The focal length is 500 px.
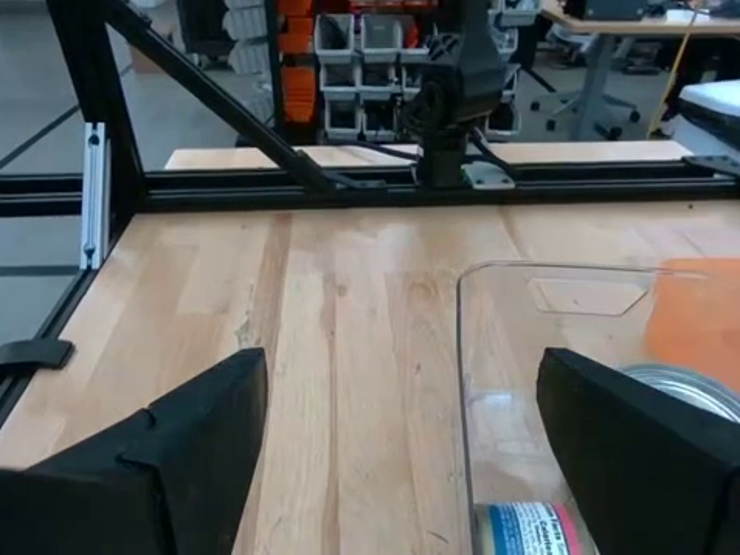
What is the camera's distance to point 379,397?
361 millimetres

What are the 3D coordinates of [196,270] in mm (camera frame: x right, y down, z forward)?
(-169, -7, 481)

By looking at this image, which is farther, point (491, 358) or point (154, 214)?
point (154, 214)

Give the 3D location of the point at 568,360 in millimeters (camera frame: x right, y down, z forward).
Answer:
(38, 16, 96)

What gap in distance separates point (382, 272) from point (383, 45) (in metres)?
1.73

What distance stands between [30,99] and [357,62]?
2507mm

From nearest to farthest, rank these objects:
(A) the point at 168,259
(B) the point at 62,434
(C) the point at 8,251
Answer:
(B) the point at 62,434 → (A) the point at 168,259 → (C) the point at 8,251

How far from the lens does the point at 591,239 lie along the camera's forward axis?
536mm

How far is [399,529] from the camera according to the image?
28.4cm

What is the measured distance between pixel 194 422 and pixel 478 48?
512 millimetres

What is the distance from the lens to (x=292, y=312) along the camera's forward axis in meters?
0.43

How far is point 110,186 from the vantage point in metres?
0.52

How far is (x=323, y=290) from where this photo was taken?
18.09 inches

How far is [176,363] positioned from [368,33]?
1880 millimetres

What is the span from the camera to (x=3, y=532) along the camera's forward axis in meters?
0.04

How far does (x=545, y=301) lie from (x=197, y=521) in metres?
0.42

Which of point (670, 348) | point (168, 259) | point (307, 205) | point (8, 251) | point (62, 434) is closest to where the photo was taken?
point (62, 434)

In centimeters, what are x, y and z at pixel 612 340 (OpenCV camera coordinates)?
(19.7, 5.1, 41.3)

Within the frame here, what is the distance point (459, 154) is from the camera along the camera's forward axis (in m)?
0.57

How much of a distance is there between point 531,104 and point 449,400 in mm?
3135

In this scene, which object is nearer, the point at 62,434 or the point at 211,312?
the point at 62,434

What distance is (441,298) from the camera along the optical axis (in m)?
0.45

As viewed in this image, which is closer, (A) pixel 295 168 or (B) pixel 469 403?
(B) pixel 469 403
